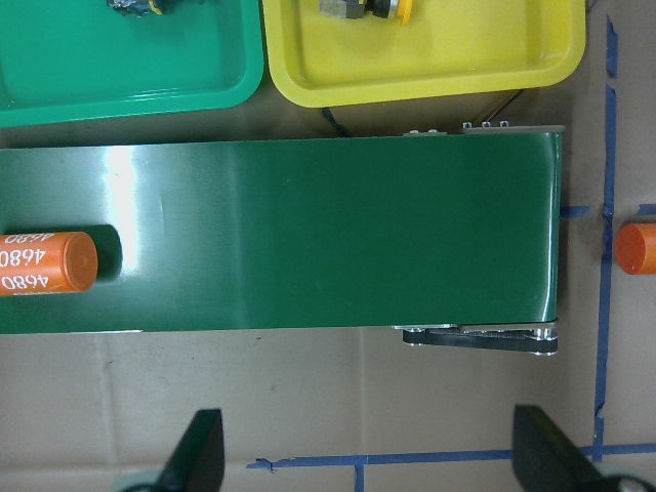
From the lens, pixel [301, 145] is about 36.1 centimetres away.
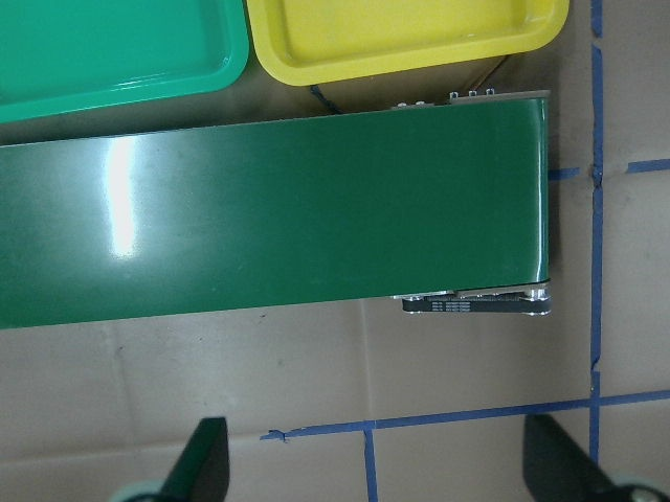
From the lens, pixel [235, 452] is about 50.7 centimetres away.
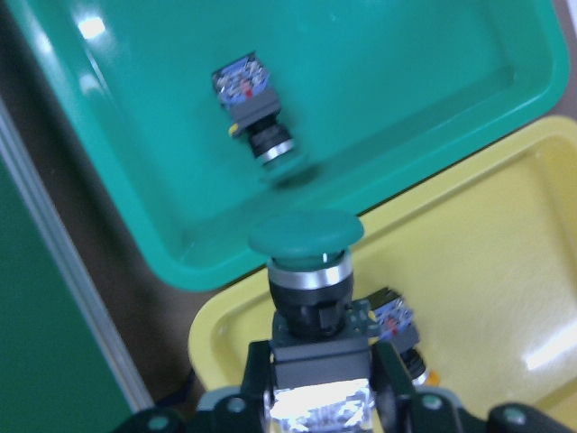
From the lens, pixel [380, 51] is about 30.8 centimetres away.
